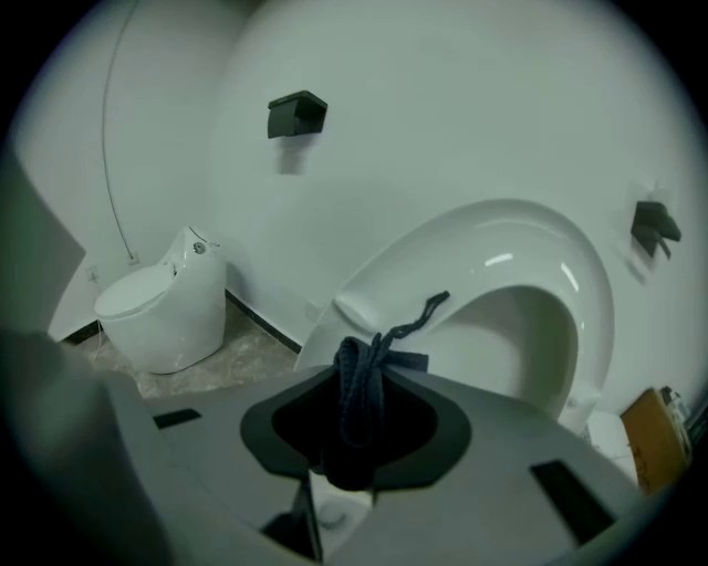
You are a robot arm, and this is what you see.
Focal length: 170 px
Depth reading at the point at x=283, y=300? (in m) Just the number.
0.753
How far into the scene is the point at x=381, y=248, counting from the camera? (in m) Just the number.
0.459
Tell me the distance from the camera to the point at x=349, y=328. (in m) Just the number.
0.151
